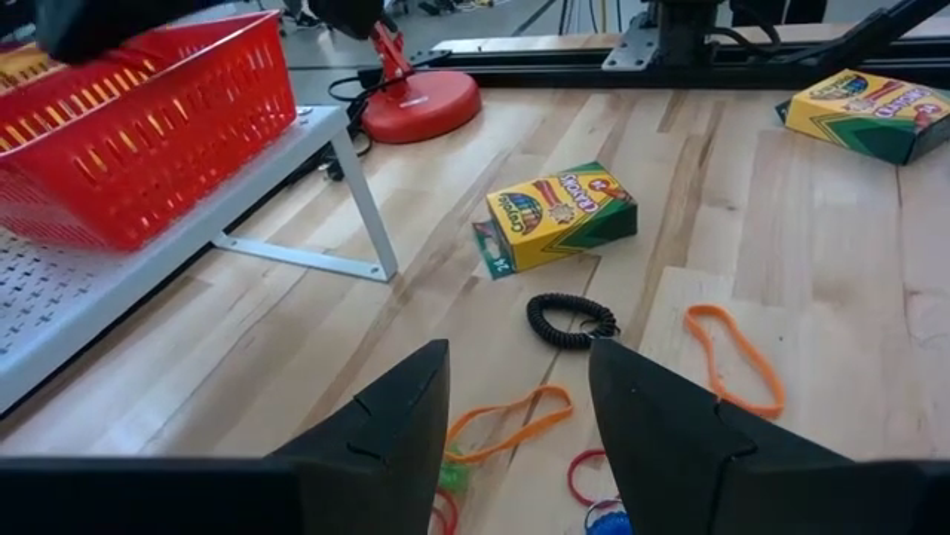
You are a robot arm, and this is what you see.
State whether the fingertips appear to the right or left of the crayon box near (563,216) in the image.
Left
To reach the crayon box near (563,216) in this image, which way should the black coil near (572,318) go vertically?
Up
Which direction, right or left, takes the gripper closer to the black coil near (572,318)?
Right
